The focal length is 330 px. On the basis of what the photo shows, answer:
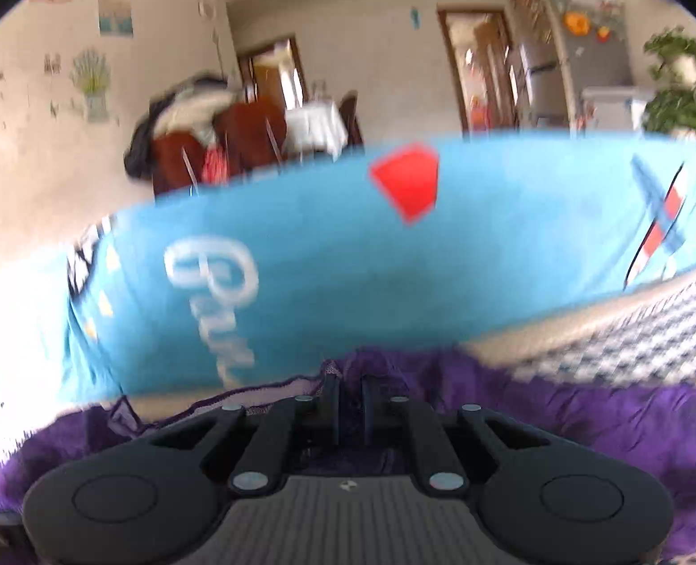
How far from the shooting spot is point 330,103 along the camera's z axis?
1666 mm

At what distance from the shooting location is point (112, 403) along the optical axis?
271 millimetres

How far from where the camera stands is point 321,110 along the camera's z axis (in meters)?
1.602

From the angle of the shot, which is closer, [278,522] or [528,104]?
[278,522]

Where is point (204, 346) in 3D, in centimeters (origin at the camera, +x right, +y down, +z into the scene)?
(-12.4, 5.4, 26.5)

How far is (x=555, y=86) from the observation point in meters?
1.463

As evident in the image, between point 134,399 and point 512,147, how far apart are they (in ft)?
1.395

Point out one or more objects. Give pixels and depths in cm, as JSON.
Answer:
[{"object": "purple garment", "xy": [545, 415], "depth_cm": 16.5}]

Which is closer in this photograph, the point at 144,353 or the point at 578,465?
the point at 578,465

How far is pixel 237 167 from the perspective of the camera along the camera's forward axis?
1482mm

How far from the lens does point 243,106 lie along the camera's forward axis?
50.81 inches

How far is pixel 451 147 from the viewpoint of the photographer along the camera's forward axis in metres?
0.252

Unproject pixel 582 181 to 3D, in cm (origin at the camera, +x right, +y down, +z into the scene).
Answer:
(22.1, -10.0, 24.7)

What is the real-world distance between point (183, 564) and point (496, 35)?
14.779ft

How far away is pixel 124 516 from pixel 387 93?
405.1cm

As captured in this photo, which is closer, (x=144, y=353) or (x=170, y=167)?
(x=144, y=353)

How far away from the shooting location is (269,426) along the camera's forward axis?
75mm

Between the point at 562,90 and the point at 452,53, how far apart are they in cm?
238.9
